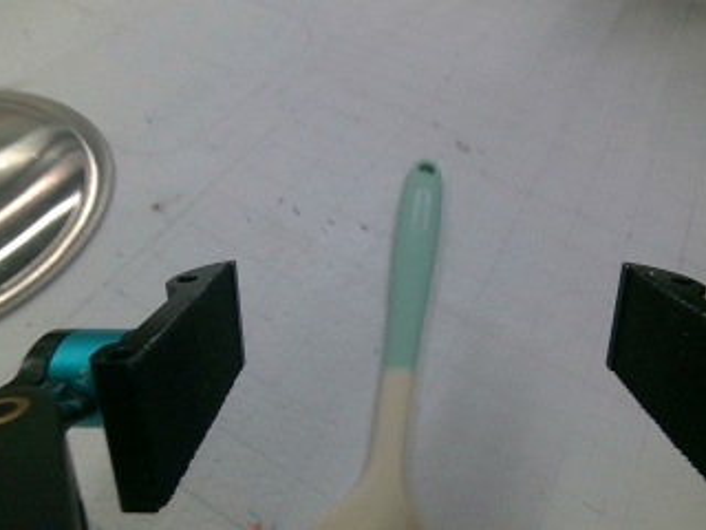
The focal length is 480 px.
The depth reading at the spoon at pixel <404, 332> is 18.0 cm.
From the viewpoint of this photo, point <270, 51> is 28.4 cm away.
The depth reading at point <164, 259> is 19.6 cm.
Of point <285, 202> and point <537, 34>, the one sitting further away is point <537, 34>.
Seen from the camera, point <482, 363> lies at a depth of 17.4 cm.
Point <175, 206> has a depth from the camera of 21.2 cm.
